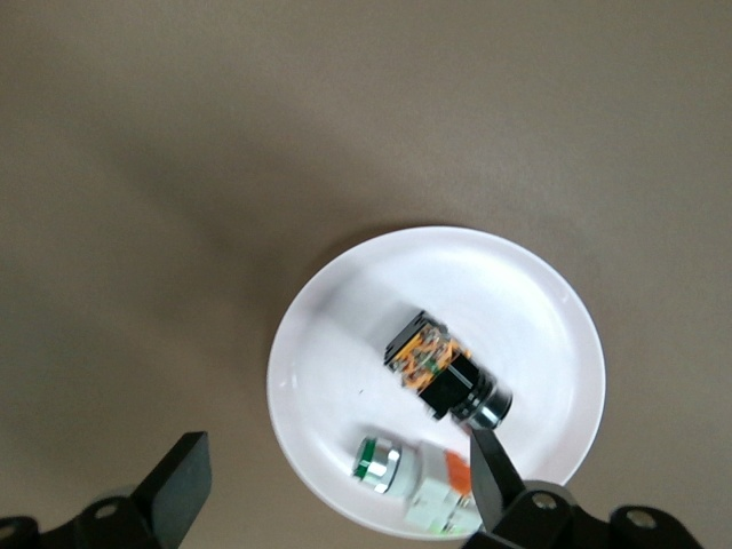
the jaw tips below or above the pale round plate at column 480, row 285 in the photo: below
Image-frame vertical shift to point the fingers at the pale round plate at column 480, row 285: up
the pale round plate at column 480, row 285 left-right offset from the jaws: 72mm to the right
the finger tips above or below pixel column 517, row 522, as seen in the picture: above
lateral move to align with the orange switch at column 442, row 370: 48mm to the right
